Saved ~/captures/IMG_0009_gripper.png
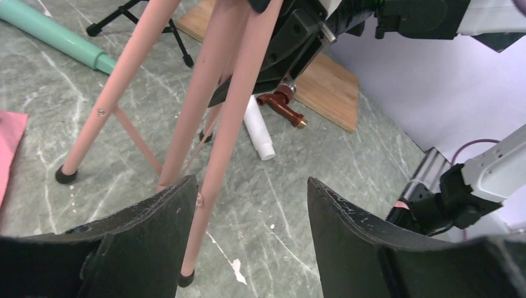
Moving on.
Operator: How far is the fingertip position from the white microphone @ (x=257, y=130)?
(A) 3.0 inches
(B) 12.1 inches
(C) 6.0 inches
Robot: B
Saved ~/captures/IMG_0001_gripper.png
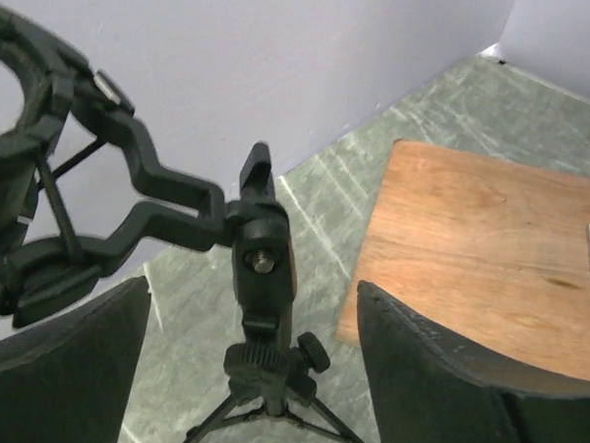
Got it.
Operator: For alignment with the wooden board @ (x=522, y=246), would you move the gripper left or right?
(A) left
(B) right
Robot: B
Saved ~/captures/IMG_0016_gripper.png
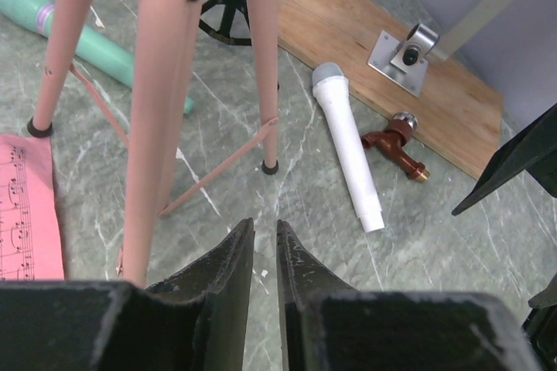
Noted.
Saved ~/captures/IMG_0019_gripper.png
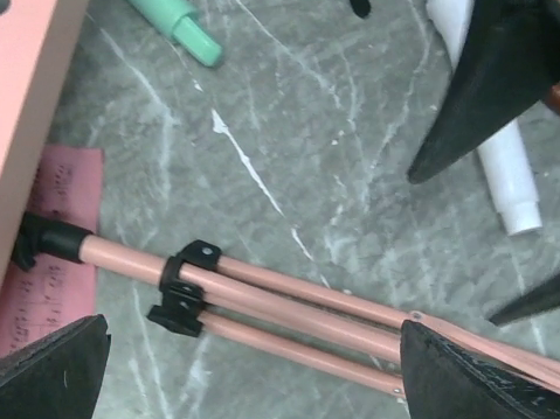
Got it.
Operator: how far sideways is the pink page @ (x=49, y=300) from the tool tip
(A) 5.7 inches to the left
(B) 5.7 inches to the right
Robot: A
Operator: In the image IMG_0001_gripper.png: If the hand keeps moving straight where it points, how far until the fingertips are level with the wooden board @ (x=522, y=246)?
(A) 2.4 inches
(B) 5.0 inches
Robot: B
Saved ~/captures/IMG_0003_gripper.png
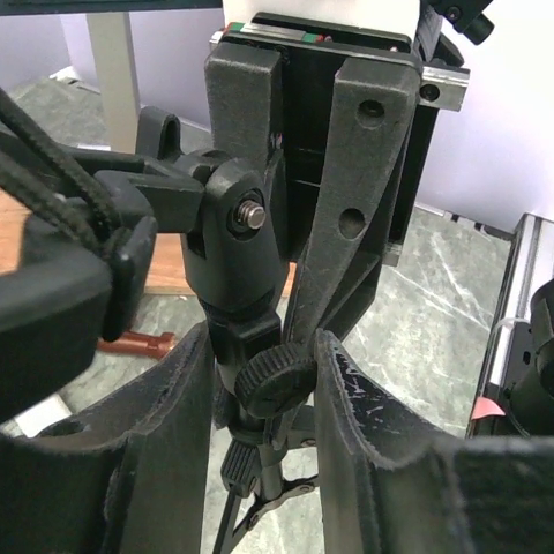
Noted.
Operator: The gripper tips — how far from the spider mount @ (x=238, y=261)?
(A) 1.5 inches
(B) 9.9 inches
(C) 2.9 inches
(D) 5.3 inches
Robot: A
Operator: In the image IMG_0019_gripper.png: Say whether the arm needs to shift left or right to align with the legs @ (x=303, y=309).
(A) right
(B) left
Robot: A
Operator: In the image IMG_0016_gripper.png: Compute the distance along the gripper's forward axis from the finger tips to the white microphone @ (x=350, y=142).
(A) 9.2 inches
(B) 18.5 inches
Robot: A
